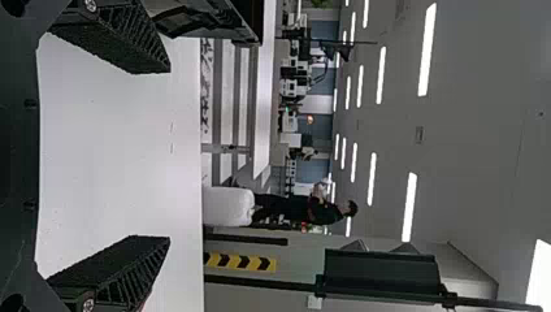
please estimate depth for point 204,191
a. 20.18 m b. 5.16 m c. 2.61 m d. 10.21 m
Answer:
c.
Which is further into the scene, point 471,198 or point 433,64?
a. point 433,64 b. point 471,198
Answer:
a.
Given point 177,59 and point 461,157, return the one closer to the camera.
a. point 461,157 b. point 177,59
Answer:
b.
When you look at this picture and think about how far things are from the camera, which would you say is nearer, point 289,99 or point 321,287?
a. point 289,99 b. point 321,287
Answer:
b.
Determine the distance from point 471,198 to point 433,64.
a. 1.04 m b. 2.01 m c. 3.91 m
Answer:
b.
